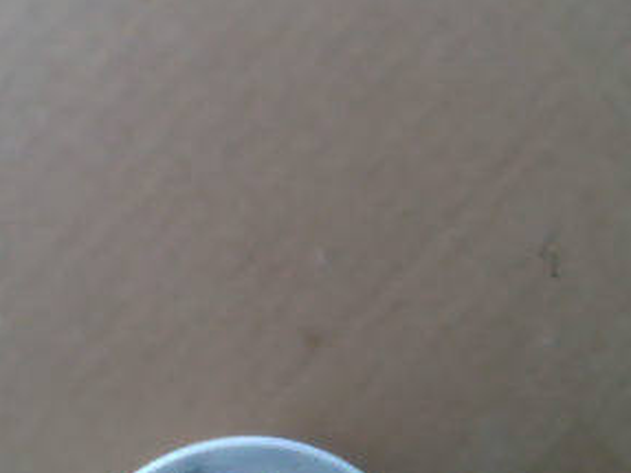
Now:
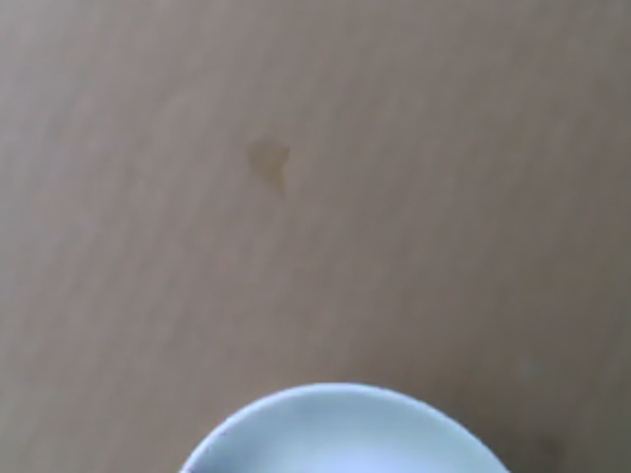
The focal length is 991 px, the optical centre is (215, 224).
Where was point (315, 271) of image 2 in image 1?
[152, 91]
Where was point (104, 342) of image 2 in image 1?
out of view
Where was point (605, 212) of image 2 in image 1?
[448, 138]
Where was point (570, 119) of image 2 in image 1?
[452, 37]
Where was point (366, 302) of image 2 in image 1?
[190, 140]
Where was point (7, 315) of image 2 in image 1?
out of view
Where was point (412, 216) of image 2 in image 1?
[267, 72]
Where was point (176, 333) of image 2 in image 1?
out of view
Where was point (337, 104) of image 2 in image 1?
out of view
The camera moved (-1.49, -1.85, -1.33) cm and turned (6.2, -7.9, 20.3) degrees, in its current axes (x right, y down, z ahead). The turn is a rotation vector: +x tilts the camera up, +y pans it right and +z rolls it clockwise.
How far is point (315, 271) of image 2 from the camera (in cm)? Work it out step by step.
In image 1: (152, 91)
Lens distortion: small
Corrected for the turn = (152, 91) rotated by (-6.2, 7.9, -20.3) degrees = (263, 203)
Parallax in y = 203 - 271 = -68 px
Pixels from centre = 203 - 224 = -21 px
Depth = (focal length * move down - pixels from centre * move ahead) / parallax = (991 * (-1.85) - (-21) * (-1.33)) / (-68) = (-1833.35 - 27.93) / (-68) = -1861.28 / (-68) = 27.4 cm
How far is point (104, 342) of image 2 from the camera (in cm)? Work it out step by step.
In image 1: out of view, so can't triangulate
Depth: about 27.7 cm
